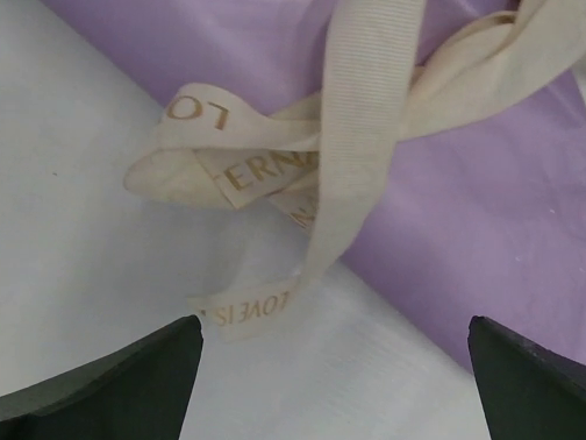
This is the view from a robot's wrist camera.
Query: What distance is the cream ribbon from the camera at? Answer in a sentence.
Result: I'd say 129 millimetres.
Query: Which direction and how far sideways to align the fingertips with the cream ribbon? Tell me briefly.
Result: Maybe 7 millimetres to the right.
